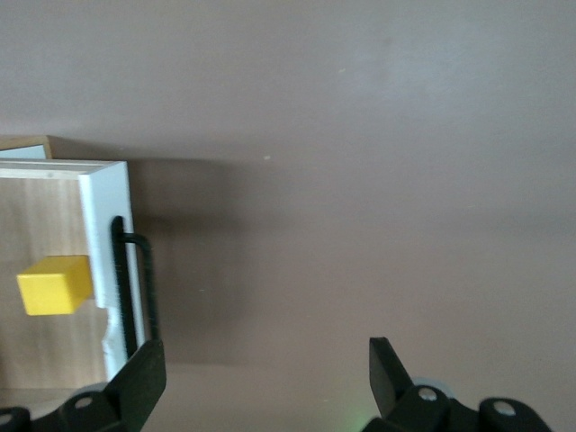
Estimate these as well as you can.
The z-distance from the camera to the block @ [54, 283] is 14.8 inches.
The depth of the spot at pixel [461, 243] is 20.7 inches.
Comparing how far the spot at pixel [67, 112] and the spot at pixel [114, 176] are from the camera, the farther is the spot at pixel [67, 112].
